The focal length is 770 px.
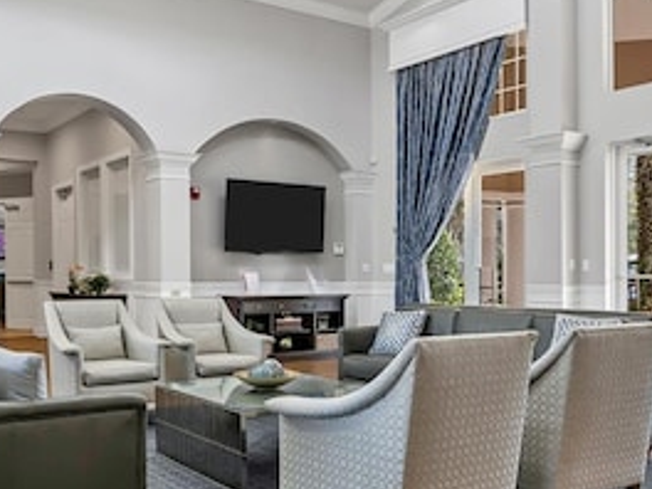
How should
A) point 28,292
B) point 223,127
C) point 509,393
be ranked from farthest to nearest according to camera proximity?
1. point 28,292
2. point 223,127
3. point 509,393

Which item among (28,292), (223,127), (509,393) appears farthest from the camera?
(28,292)

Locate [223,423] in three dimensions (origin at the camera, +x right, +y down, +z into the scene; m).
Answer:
(-0.53, 0.90, 3.81)

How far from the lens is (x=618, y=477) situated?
3.34 metres

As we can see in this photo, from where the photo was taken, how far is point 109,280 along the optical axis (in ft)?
31.0

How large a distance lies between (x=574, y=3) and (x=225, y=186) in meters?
4.31

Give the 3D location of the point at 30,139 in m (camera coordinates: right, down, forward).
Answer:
(-4.83, -1.70, 12.16)

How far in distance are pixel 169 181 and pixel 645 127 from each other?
186 inches

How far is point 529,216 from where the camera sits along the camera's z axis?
7795 mm

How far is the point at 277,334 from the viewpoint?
9.51 metres

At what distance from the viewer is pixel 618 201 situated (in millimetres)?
7386

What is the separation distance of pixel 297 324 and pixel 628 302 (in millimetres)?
3929

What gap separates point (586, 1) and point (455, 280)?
10.8 feet

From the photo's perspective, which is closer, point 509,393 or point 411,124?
point 509,393

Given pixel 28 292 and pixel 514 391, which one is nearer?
pixel 514 391

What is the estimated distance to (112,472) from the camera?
254 centimetres

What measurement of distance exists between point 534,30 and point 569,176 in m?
1.48

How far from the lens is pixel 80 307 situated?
5.90 meters

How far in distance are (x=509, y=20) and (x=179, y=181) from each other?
385cm

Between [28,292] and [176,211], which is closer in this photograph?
[176,211]

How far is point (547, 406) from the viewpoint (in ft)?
10.3

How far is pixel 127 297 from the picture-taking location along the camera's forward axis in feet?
30.7

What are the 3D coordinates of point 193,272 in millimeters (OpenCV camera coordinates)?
(-1624, 354, 9191)
